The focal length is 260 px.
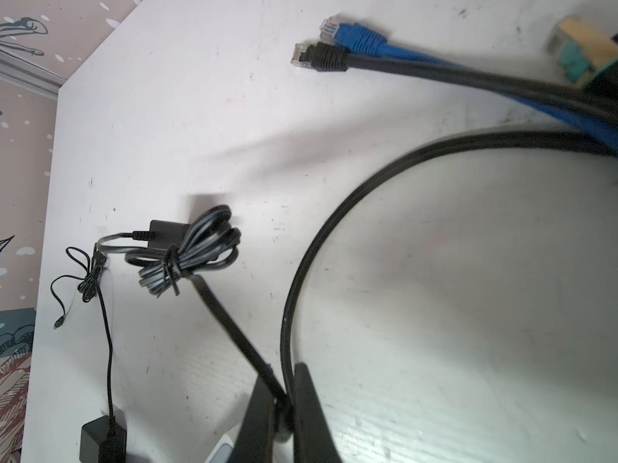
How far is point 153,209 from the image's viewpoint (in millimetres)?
264

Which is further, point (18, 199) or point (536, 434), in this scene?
point (18, 199)

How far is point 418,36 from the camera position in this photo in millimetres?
142

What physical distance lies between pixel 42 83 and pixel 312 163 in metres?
0.712

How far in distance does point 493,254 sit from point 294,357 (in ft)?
0.387

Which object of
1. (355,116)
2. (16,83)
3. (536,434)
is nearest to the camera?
(536,434)

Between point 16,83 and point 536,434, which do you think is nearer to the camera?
point 536,434

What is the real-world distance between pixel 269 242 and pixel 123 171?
10.18 inches

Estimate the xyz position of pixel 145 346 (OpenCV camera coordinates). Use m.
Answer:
(-0.168, 0.111, 0.253)

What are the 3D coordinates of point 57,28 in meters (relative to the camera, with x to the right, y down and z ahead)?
(-0.435, -0.329, 0.403)

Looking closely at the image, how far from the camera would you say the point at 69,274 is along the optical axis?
1.247ft

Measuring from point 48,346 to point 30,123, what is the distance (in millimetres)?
442

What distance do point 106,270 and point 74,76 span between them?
0.393 m

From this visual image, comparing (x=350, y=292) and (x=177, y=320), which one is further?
(x=177, y=320)

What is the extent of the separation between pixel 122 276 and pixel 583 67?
0.385 metres

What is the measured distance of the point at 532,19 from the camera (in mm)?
119

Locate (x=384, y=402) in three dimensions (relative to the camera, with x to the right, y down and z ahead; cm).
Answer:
(3.7, 8.1, 13.8)

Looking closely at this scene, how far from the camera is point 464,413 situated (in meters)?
0.122

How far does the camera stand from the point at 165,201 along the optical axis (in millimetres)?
253

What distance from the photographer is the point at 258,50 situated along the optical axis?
201mm

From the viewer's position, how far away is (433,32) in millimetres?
138

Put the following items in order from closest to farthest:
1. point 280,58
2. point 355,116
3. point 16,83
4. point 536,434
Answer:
point 536,434 → point 355,116 → point 280,58 → point 16,83

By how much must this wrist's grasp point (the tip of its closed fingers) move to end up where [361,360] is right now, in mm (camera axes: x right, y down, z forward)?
(38, 16, 50)

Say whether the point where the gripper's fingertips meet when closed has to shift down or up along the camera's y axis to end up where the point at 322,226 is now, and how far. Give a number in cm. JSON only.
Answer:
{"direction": "up", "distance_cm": 5.2}

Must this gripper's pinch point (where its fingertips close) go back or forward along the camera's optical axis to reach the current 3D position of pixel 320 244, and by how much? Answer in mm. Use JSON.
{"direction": "forward", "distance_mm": 60}

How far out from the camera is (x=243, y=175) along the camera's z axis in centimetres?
19.9

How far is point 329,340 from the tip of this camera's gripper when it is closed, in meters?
0.065
